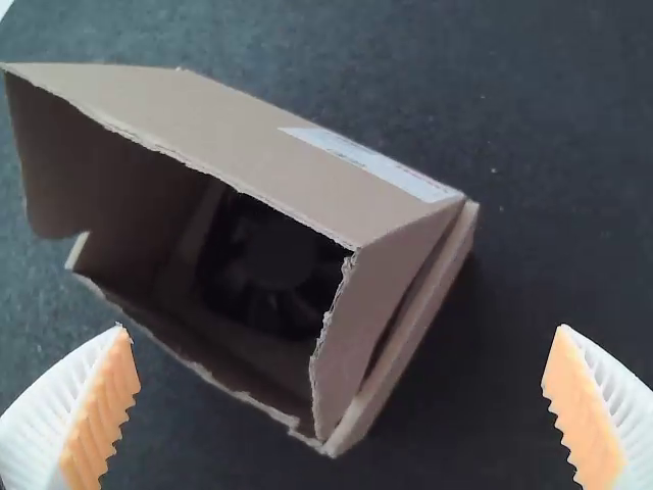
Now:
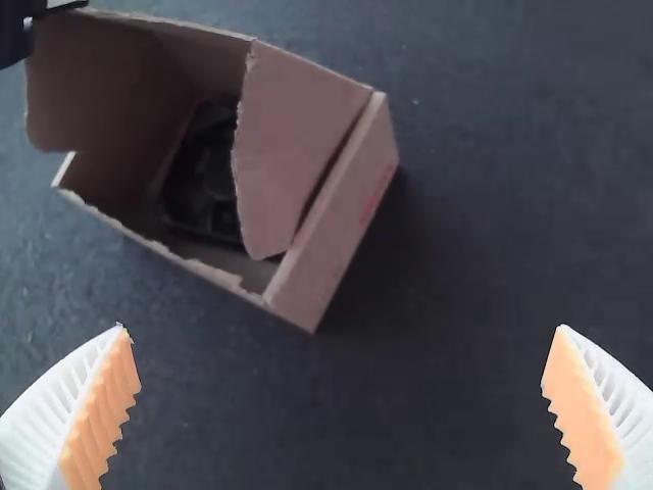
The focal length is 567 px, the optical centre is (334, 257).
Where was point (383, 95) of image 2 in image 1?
[476, 206]
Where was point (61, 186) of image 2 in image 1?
[75, 270]
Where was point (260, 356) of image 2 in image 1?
[307, 456]
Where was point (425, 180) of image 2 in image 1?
[500, 270]
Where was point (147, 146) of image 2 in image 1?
[175, 204]
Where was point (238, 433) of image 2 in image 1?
out of view
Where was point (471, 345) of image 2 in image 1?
[530, 457]
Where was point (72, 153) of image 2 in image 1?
[84, 235]
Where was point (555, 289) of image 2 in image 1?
hidden
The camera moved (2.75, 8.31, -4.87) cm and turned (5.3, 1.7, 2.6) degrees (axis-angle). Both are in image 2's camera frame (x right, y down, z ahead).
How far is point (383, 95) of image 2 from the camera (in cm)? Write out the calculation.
Match in image 1: (476, 206)
Lens distortion: too large to triangulate
Estimated depth ≈ 28.5 cm
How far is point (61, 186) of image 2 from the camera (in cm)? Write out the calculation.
Match in image 1: (75, 270)
Lens distortion: too large to triangulate
Estimated depth ≈ 31.3 cm
